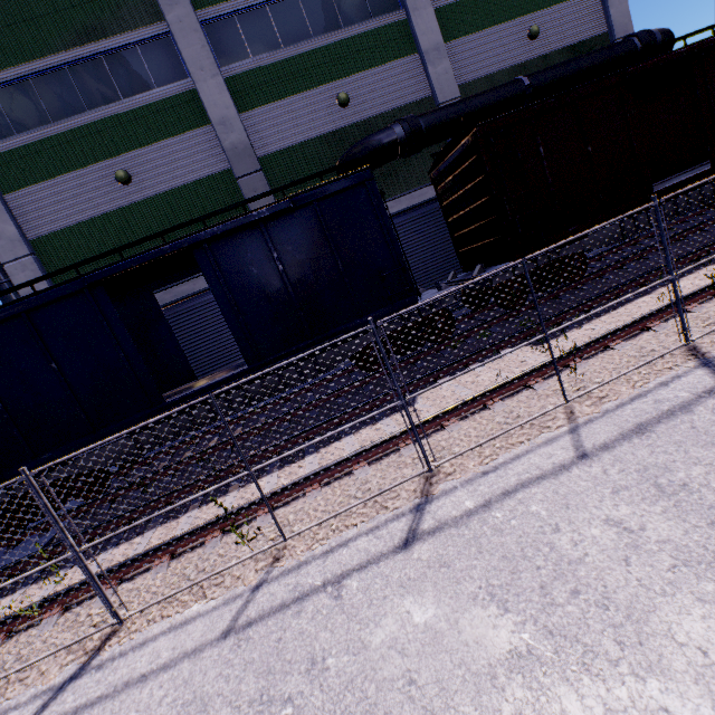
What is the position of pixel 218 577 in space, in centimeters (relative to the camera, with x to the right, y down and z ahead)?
(-170, 269, 438)

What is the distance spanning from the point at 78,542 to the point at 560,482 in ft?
27.5

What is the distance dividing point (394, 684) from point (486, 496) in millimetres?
1943

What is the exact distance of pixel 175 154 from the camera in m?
12.2

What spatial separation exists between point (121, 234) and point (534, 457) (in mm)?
14027

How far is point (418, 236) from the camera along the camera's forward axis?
14297 millimetres

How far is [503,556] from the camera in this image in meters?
3.22

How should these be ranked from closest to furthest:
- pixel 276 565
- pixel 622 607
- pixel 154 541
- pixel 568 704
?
1. pixel 568 704
2. pixel 622 607
3. pixel 276 565
4. pixel 154 541

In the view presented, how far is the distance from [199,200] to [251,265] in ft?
20.5

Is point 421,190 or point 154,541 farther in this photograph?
point 421,190

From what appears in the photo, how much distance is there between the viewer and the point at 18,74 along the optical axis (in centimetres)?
1118

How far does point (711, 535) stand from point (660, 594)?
0.79 metres

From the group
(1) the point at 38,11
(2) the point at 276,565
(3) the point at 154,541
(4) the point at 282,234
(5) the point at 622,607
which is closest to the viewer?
(5) the point at 622,607

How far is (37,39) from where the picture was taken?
11.2 m

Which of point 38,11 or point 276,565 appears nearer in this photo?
point 276,565

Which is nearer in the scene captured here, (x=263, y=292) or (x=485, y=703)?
(x=485, y=703)

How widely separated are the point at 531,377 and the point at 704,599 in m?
3.60

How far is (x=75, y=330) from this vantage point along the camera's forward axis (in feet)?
25.5

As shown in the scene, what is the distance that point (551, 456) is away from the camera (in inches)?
162

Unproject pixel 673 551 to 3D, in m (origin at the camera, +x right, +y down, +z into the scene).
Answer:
(2.49, 1.53, 2.82)

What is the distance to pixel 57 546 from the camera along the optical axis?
6844 millimetres

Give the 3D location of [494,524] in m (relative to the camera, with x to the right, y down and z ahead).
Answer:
(1.37, 1.67, 3.57)

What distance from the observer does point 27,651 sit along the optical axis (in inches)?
173
